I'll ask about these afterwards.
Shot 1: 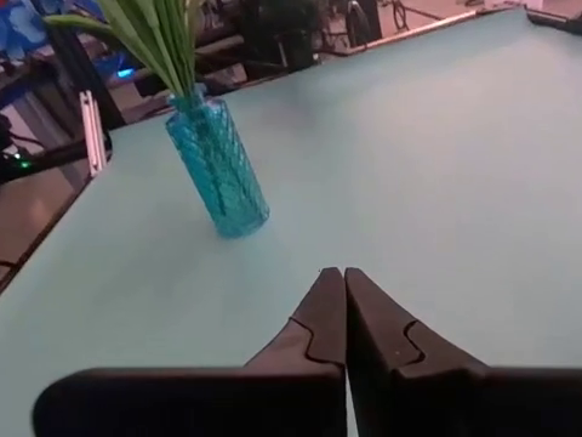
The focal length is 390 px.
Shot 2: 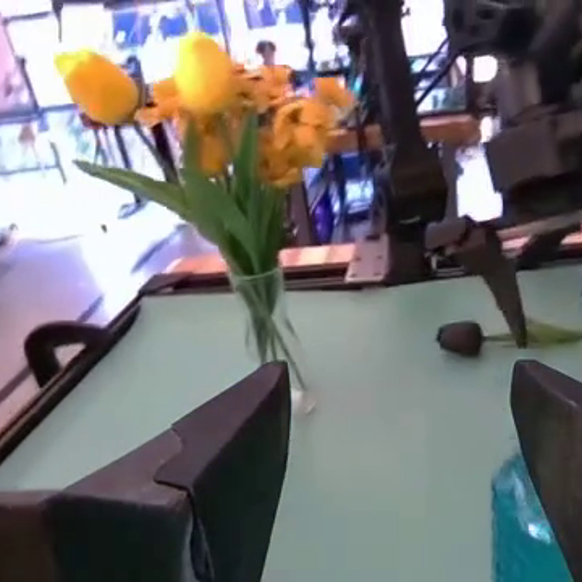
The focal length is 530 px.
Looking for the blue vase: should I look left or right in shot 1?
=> left
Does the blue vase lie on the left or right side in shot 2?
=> right
